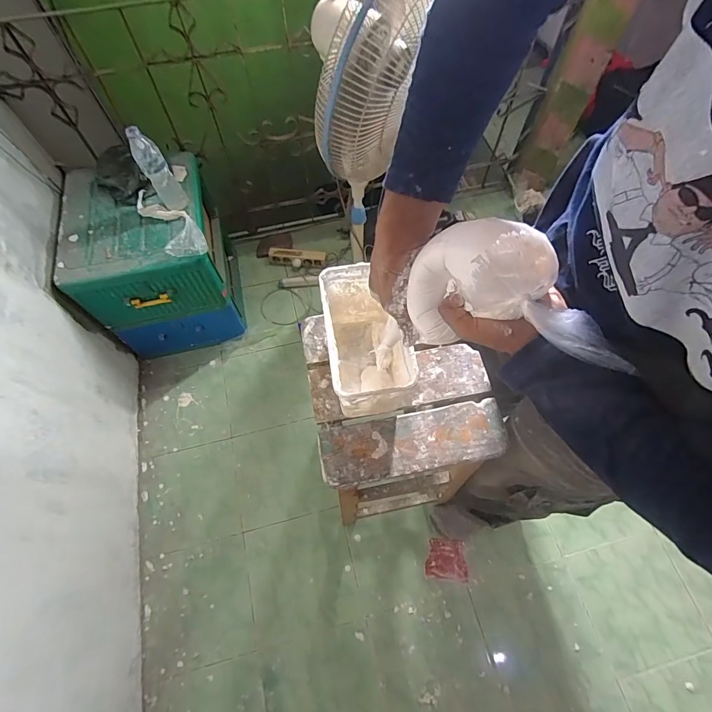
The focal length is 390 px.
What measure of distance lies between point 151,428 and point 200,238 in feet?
2.217

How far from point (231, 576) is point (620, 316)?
47.48 inches

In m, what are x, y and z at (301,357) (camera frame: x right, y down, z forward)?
(-0.200, 0.005, 1.416)

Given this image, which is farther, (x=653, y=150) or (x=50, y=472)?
(x=50, y=472)

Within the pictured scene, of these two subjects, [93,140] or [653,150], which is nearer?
[653,150]

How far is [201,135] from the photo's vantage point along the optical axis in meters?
1.235

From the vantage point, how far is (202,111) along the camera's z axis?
116.6 cm

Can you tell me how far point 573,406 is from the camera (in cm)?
32.8

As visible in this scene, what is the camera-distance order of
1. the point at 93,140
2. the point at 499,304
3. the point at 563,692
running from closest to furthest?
1. the point at 499,304
2. the point at 563,692
3. the point at 93,140

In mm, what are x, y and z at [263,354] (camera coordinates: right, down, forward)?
(-340, -5, 1430)

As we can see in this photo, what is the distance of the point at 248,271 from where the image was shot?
1560 millimetres

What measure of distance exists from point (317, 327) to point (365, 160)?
0.378m

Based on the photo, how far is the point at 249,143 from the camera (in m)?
1.257

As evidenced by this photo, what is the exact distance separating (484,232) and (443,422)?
35.6 cm

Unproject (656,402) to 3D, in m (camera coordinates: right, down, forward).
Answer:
(0.232, 0.036, 0.301)

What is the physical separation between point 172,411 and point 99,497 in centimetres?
34.5

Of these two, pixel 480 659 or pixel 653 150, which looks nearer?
pixel 653 150

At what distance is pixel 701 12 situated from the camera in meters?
0.179

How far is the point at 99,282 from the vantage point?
1.022 metres

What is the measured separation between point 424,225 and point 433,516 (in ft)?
3.338

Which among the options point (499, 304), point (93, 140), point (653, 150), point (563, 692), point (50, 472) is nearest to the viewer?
point (653, 150)

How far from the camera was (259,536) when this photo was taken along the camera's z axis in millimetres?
1175

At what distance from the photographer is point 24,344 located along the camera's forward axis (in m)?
0.886
